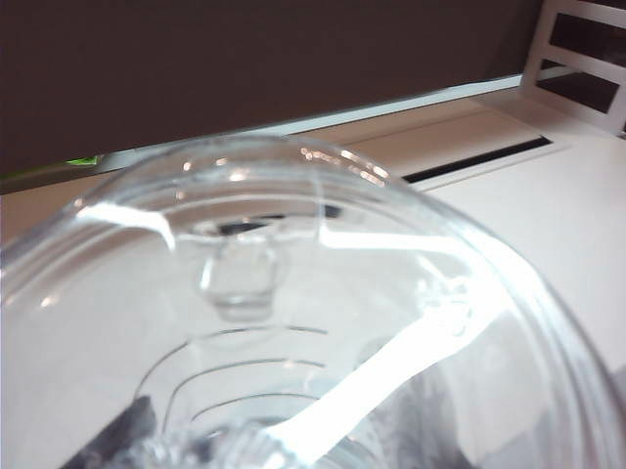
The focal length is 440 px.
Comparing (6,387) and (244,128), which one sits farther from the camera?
(244,128)

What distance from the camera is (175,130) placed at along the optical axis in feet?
1.27

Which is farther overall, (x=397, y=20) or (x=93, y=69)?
(x=397, y=20)

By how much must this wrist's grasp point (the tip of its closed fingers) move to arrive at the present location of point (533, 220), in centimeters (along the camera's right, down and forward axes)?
(17.3, -5.0, 24.9)

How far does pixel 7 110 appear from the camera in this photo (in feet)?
1.05

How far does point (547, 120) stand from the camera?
492mm

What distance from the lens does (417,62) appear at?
1.521 ft

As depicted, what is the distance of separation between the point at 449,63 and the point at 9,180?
1.440 ft

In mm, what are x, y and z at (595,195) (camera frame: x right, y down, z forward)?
(228, -33, 371)

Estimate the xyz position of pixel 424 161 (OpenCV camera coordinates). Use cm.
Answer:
(9.7, -7.0, 41.8)

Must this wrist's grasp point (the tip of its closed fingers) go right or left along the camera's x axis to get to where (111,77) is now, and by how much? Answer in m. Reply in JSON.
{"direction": "left", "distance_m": 0.150}

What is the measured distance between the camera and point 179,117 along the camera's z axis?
38.2 centimetres

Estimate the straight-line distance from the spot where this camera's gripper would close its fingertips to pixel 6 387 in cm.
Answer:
13.7

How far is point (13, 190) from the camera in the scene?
1.239ft

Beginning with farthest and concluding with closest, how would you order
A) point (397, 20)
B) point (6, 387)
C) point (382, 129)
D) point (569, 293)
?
point (382, 129) → point (397, 20) → point (569, 293) → point (6, 387)

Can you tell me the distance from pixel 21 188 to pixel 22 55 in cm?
12.4

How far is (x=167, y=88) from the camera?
36.3 cm

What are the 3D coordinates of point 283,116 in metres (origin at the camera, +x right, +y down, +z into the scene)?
(-0.037, -0.115, 0.429)

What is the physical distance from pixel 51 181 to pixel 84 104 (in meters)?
0.09

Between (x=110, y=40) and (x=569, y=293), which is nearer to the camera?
(x=569, y=293)

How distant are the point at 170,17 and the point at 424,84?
0.27 m

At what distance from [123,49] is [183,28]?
1.84 inches

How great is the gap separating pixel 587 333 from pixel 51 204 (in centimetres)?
39.0

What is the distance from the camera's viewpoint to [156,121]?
0.38 meters

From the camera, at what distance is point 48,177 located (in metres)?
0.39

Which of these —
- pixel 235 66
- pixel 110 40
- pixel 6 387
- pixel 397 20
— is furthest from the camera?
pixel 397 20
